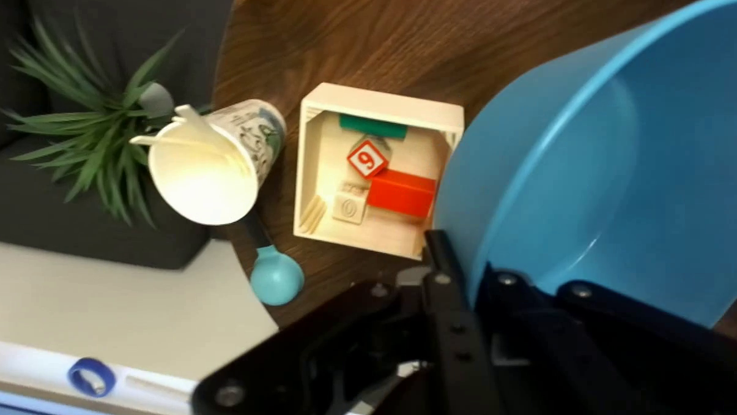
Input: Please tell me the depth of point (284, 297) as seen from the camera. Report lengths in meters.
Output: 0.514m
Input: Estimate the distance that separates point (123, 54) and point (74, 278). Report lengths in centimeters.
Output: 64.2cm
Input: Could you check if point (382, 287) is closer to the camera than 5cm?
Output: no
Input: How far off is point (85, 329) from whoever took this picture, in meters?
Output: 1.061m
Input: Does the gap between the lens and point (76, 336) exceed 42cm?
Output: yes
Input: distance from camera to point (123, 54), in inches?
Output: 37.1in
